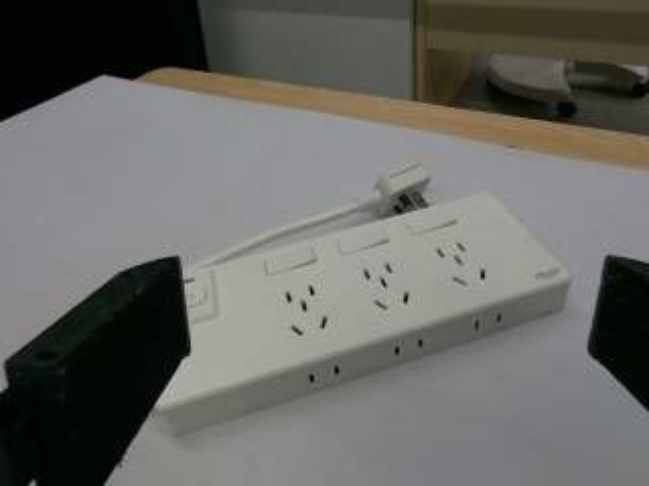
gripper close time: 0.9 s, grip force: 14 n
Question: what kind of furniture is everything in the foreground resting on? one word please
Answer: table

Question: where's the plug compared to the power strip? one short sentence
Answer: the plug is lying right behind the power strip.

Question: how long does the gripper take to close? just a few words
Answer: 0.9 s

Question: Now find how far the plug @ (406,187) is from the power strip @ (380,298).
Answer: 9.4 cm.

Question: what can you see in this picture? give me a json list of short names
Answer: ["power strip", "cable", "plug", "table", "gripper fingers", "chair base"]

